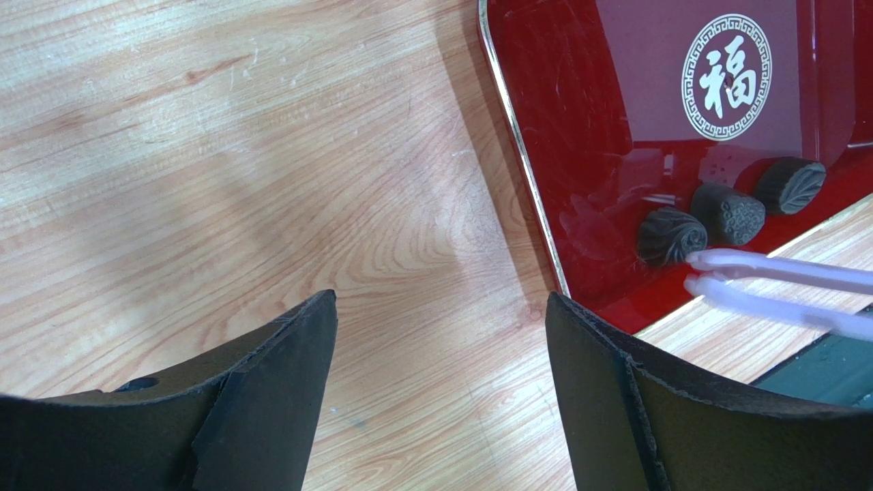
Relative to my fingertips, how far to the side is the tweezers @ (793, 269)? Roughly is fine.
Right: 20 cm.
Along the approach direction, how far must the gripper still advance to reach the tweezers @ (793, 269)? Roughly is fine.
7 cm.
